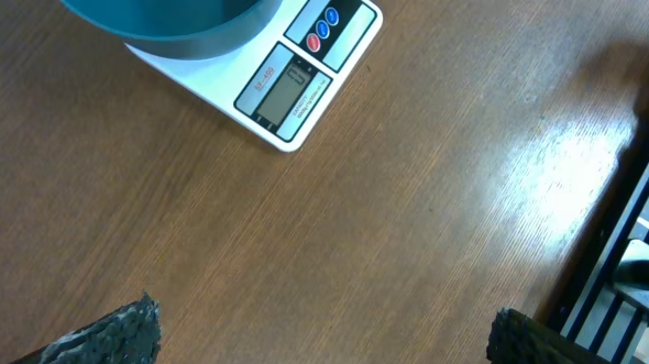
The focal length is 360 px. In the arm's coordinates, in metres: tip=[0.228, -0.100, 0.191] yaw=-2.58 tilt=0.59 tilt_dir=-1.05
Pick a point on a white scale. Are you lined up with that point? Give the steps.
White scale: at (270, 83)
Where the gripper would land: (322, 272)
Offset right in the image: about -0.045 m
Offset up in the image: about 0.154 m
Image right, in the arm's axes = (cos(yaw), sin(yaw)) = (cos(-2.58), sin(-2.58)) = (-0.846, -0.533)
Image up, in the arm's axes = (-sin(yaw), cos(yaw)) = (0.533, -0.846)
Move = offset right * image right + offset up * image up = -0.045 * (-0.846, -0.533) + 0.154 * (0.533, -0.846) = (0.120, -0.106) m
New position = tip + move = (0.228, -0.100) + (0.120, -0.106) = (0.348, -0.206) m
Distance to move = sqrt(0.120^2 + (-0.106)^2) = 0.160 m
Lined up (within 0.02 m)? 0.160 >= 0.02, so no
